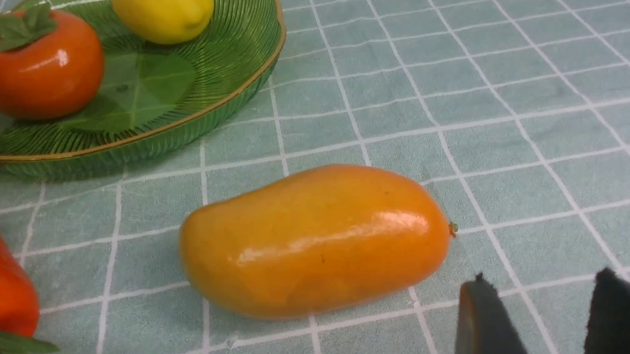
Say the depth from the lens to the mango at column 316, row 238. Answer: That's 226 mm.
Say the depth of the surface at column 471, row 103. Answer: That's 361 mm.
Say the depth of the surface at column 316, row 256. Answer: That's 226 mm.
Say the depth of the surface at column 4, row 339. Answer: That's 228 mm.
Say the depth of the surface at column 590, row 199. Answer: That's 288 mm.
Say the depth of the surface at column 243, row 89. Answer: That's 345 mm.
